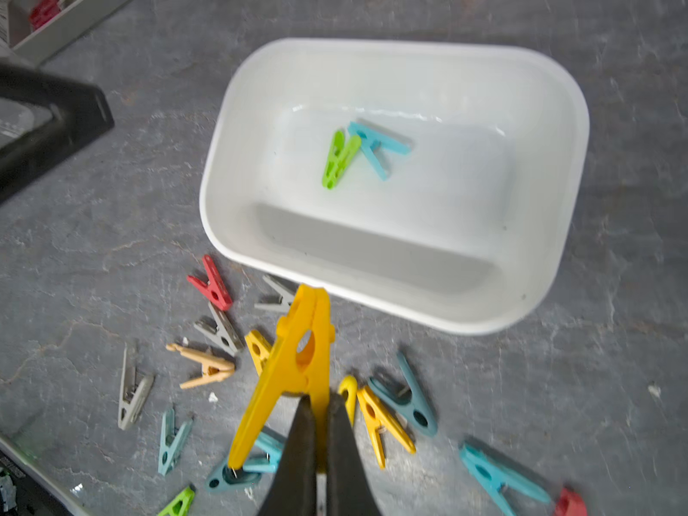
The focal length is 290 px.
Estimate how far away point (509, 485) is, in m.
0.201
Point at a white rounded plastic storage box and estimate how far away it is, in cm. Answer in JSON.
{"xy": [440, 244], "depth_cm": 23.3}
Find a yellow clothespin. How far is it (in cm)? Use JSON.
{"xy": [296, 371], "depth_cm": 8.3}
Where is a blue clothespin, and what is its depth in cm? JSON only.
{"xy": [491, 474], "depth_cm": 20.2}
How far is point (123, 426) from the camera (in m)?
0.305
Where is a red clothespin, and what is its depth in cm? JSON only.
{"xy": [213, 289], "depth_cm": 28.5}
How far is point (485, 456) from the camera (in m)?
0.209
